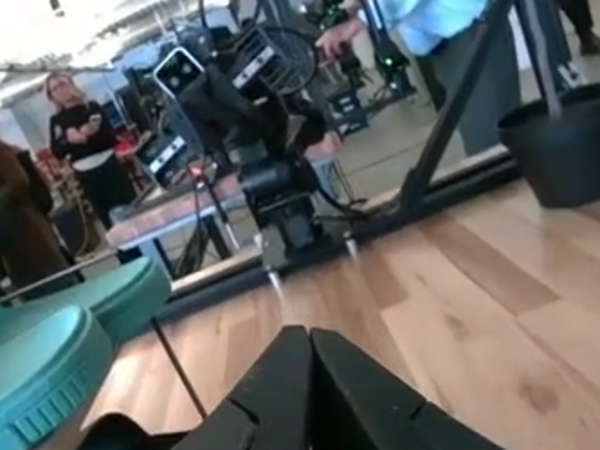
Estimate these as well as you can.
the surface at column 127, row 380–the surface at column 220, row 128 distance: 30.9 centimeters
depth excess of the surface at column 141, row 224 over the surface at column 220, row 128: 119.1 centimeters
distant one of the surface at column 525, row 20, the surface at column 424, row 315: the surface at column 525, row 20
Euclidean distance the surface at column 525, row 20 to the surface at column 424, row 315: 36.0 centimeters
